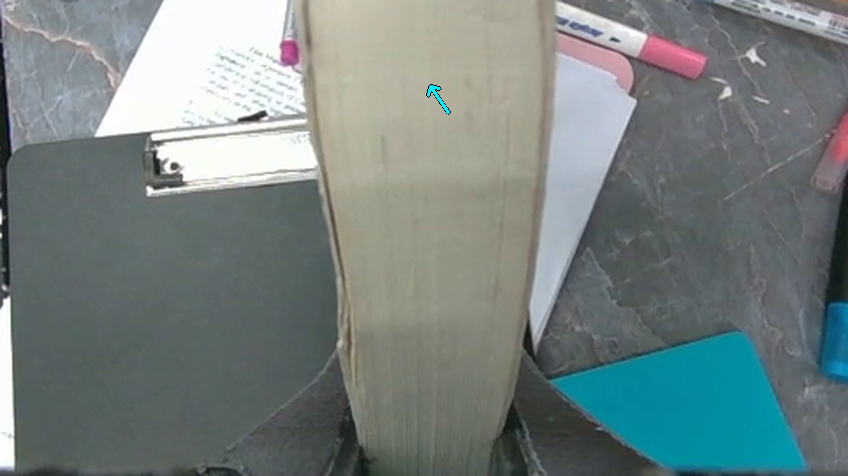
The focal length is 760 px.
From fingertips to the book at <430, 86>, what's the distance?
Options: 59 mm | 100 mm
100 mm
